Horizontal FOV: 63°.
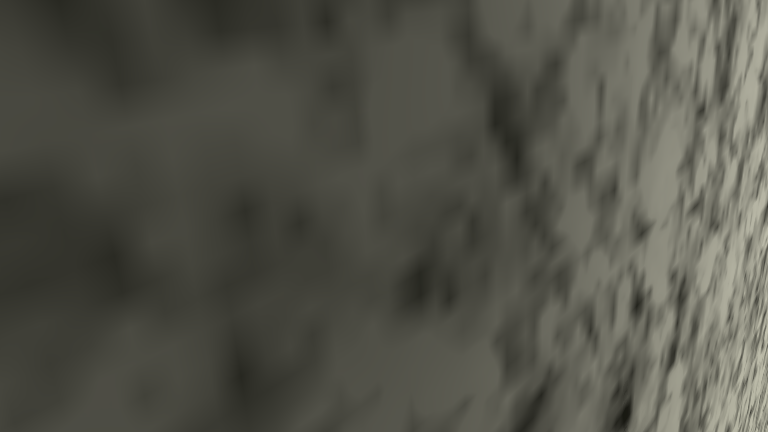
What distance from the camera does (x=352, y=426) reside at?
0.532ft

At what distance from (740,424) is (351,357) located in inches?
27.83

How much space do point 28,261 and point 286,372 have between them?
0.205 ft

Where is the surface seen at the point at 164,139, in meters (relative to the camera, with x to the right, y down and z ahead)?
(-0.038, -0.013, 0.109)

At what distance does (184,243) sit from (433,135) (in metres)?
0.078

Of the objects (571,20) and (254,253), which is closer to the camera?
(254,253)

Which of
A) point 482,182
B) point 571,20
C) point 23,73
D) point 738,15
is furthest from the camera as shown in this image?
point 738,15

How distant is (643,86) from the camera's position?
0.288 meters

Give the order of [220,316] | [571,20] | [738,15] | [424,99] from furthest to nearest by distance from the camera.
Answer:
1. [738,15]
2. [571,20]
3. [424,99]
4. [220,316]

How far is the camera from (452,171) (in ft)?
0.587

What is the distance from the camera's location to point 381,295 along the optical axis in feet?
0.534

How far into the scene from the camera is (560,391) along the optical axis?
270 millimetres

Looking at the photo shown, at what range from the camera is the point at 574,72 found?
0.755 ft

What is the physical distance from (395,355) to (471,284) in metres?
0.039

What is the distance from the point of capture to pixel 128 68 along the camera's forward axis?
4.01 inches

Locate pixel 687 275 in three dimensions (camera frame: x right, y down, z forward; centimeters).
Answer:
(19.7, 3.9, 40.8)

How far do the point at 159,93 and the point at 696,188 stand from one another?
1.203 ft

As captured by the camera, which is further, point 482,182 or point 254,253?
point 482,182

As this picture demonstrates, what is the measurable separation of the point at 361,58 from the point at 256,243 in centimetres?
4.9

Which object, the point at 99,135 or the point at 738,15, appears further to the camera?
the point at 738,15

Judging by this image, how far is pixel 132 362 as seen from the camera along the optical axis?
0.111 metres

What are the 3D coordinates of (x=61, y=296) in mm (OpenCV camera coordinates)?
(-51, 13, 99)

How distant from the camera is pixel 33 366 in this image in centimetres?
9.8
